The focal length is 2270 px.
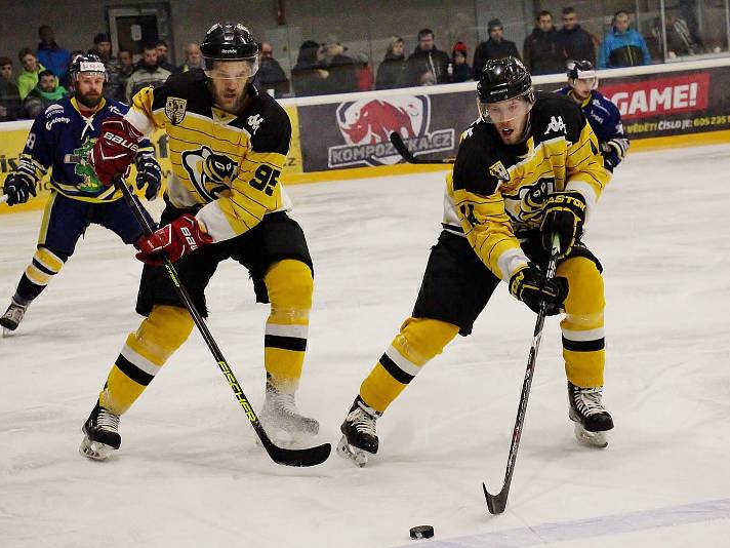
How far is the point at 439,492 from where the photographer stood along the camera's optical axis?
16.9 feet

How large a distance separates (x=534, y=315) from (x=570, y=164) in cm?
305

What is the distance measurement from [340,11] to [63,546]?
19.1 m

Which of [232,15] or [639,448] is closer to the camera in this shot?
[639,448]

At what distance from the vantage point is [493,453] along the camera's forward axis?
5677 mm

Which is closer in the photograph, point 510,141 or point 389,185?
point 510,141

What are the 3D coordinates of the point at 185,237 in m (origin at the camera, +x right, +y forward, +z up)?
(-0.44, 5.54, 0.09)

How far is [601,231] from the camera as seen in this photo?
1218 cm

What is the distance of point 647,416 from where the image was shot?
241 inches

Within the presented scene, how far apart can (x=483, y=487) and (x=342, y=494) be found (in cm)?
43

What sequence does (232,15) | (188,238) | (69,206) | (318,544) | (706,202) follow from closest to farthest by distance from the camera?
(318,544), (188,238), (69,206), (706,202), (232,15)

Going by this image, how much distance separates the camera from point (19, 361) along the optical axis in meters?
8.39

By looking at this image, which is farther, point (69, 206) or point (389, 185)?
point (389, 185)

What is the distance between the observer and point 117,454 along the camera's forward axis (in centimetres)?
603

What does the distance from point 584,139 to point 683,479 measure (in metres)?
0.97

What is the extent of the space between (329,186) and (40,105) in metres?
2.38

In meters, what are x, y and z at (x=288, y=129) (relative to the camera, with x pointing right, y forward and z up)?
(-0.20, 5.84, 0.37)

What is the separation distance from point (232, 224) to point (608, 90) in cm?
1457

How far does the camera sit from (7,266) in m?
12.7

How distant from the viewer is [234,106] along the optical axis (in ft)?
18.8

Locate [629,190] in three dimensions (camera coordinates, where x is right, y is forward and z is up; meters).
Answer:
(1.76, 15.14, 0.56)

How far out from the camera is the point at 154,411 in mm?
6838

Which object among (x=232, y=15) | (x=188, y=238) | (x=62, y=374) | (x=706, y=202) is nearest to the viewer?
(x=188, y=238)
